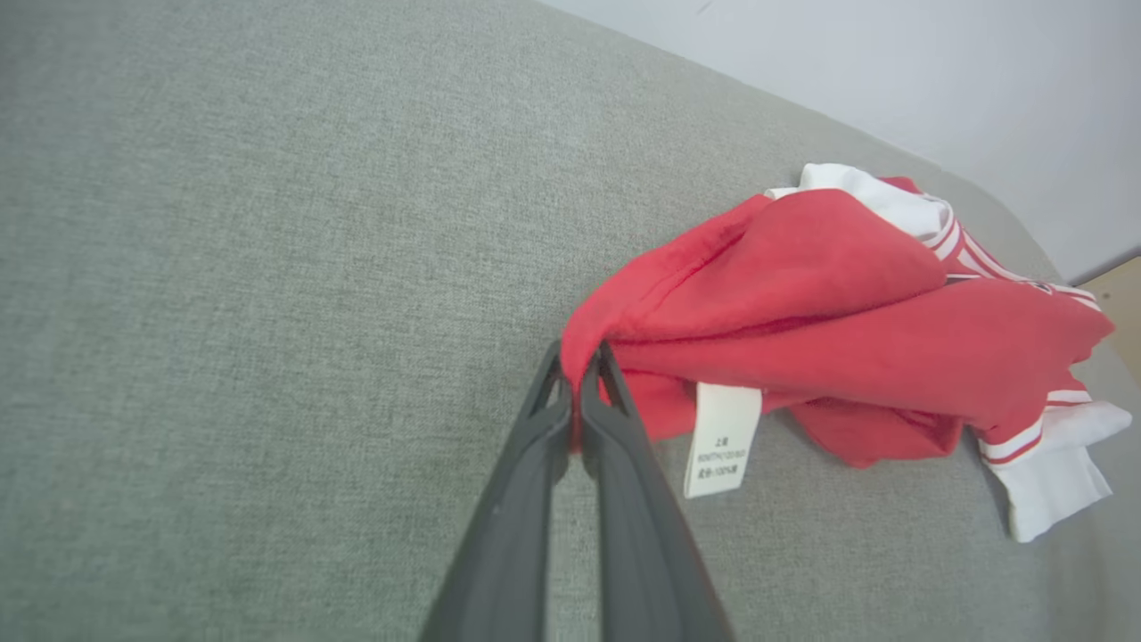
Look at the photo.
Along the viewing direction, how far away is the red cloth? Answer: Approx. 15.7 centimeters.
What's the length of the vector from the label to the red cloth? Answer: Approx. 7.4 centimeters.
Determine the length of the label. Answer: Approx. 3.4 centimeters.
